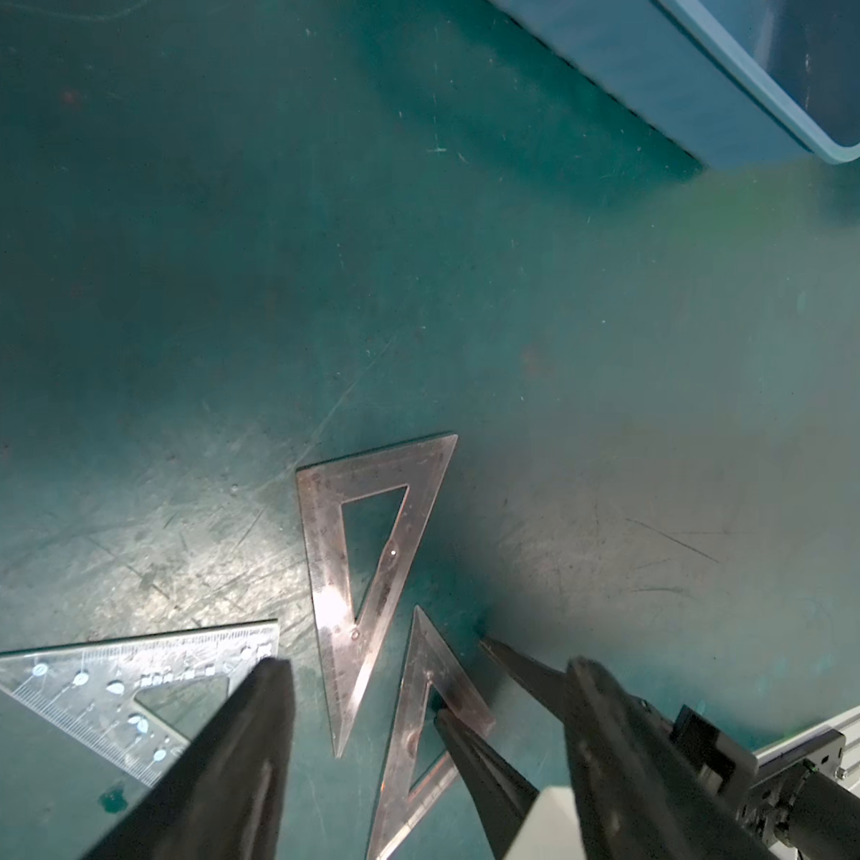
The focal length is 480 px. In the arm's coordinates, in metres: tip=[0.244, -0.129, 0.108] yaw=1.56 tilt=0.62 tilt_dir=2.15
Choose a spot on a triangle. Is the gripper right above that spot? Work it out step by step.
Triangle: pixel (411, 467)
Going straight down, the gripper lands at: (297, 527)
Error right in the image ≈ 0.048 m
Error up in the image ≈ 0.017 m
Image right, in the arm's axes = (cos(yaw), sin(yaw)) = (cos(1.56), sin(1.56)) = (0.011, 1.000)
Image up, in the arm's axes = (-sin(yaw), cos(yaw)) = (-1.000, 0.011)
Move = error right × image right + error up × image up = 0.048 × (0.011, 1.000) + 0.017 × (-1.000, 0.011) = (-0.016, 0.048) m
New position = tip + move = (0.244, -0.129) + (-0.016, 0.048) = (0.228, -0.081) m
Length of the move = √((-0.016)² + 0.048²) = 0.051 m
Lined up (within 0.02 m)? 0.051 ≥ 0.02, so no
